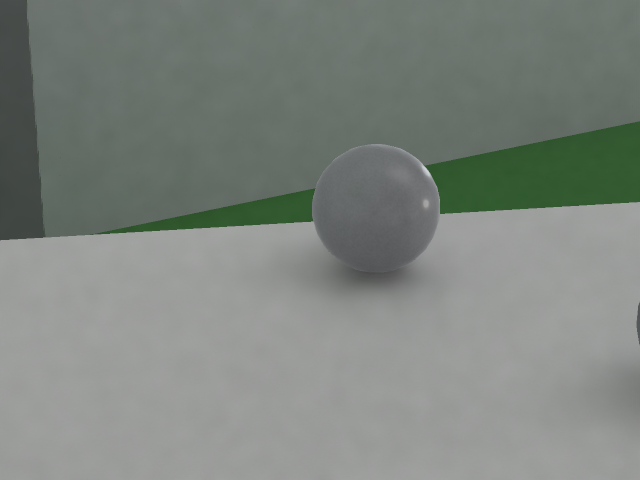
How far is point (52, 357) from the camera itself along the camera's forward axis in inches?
17.07

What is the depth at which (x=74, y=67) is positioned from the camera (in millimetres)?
3989

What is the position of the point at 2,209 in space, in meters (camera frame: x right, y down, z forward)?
(-0.740, -0.071, 3.392)

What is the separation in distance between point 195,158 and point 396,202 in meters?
3.845

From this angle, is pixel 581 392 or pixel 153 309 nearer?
pixel 581 392

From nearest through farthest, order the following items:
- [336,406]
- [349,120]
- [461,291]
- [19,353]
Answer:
[336,406]
[19,353]
[461,291]
[349,120]

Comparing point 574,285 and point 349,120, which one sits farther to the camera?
point 349,120

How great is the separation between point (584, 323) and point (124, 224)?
151.27 inches

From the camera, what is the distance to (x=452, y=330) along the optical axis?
0.451 m

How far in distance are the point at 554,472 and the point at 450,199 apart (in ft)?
13.445

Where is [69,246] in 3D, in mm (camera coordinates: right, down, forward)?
(-88, 2, 509)

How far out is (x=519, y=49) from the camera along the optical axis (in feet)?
15.600

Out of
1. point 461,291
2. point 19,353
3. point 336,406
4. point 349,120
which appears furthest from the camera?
point 349,120

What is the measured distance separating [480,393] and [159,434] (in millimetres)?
92

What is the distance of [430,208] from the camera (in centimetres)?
47.3

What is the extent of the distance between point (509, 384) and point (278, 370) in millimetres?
67

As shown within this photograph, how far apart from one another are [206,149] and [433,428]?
3.925m

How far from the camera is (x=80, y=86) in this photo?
4.018 metres

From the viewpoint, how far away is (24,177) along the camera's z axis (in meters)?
3.369

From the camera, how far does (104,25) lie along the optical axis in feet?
13.091

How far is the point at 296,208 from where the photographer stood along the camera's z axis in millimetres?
4385

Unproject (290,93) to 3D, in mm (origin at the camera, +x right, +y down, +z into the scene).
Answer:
(-89, -440, 4370)
